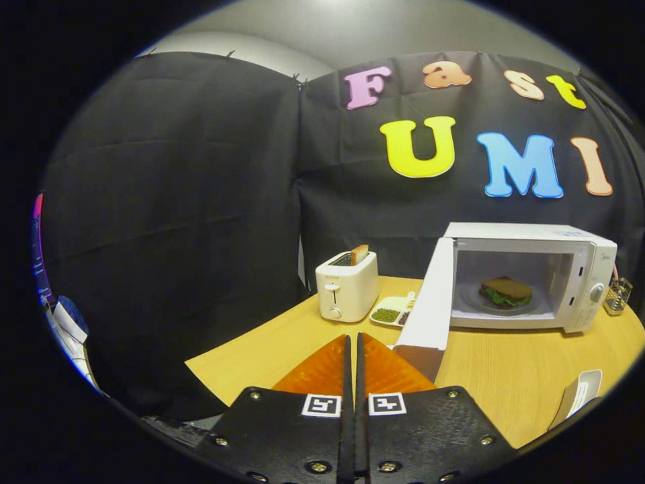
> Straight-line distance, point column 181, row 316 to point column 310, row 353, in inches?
22.0 inches
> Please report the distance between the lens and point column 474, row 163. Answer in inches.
24.8 inches
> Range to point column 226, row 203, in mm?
792 millimeters
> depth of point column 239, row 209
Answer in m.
0.837 meters
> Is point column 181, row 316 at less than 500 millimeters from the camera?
nope
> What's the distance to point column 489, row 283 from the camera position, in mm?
434 millimeters
